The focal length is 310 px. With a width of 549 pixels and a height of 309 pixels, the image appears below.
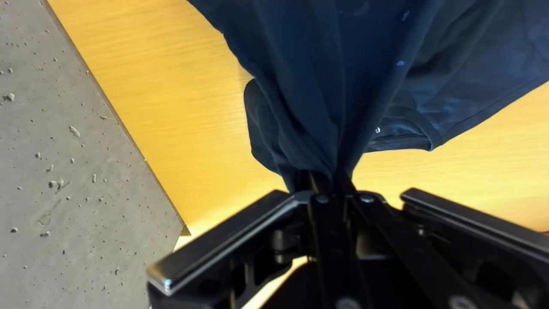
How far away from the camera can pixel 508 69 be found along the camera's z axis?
1.080 feet

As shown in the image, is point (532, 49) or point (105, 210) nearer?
point (532, 49)

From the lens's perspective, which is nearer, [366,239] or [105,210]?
[366,239]

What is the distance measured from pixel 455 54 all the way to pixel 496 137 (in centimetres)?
14.0

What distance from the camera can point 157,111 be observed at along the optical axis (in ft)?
1.412

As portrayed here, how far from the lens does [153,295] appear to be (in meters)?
0.084

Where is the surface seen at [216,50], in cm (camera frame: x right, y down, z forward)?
(-6.8, -12.1, 36.2)

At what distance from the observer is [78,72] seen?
0.385 metres

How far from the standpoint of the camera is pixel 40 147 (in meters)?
0.330

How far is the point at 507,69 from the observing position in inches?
12.96

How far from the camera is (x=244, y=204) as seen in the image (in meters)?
0.531

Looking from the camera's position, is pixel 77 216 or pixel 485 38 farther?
pixel 77 216

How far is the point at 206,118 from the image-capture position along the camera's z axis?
0.426 m

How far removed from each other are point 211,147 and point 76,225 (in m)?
0.191

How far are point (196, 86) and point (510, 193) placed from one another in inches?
17.97

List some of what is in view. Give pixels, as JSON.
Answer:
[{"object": "shirt", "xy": [317, 86]}]

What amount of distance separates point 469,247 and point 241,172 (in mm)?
396

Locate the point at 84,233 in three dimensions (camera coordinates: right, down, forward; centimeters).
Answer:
(-22.5, 9.1, 36.9)
